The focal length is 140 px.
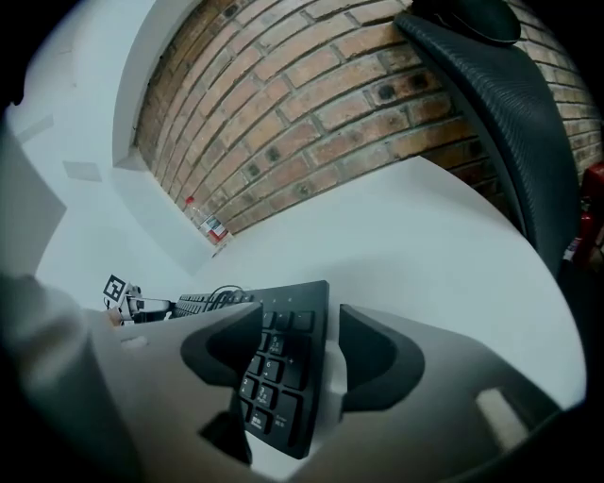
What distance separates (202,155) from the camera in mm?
366

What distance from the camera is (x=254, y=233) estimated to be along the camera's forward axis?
1.401 feet

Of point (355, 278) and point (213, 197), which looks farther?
point (213, 197)

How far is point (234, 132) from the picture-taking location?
12.02 inches

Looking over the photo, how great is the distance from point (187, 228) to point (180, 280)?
0.254 m

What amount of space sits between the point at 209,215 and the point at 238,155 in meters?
0.240

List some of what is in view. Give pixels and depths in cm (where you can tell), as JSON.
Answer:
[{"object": "brick wall", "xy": [282, 124], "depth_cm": 27.3}, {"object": "black keyboard", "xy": [278, 377]}, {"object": "bottle", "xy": [208, 224], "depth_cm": 44.5}]

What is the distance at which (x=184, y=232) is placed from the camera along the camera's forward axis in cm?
59.0

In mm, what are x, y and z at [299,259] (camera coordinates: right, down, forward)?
(-3, 32, 201)

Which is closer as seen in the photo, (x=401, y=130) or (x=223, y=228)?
(x=401, y=130)

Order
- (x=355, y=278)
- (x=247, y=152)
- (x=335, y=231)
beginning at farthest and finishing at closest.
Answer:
(x=247, y=152) > (x=335, y=231) > (x=355, y=278)

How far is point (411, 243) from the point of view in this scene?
0.387 ft

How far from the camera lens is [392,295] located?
3.80 inches

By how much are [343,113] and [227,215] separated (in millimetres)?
488

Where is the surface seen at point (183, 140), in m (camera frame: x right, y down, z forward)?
(-0.392, -0.322, 0.340)

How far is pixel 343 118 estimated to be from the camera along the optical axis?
9.37 inches

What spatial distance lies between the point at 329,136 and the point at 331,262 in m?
0.270

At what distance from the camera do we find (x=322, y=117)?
247 millimetres
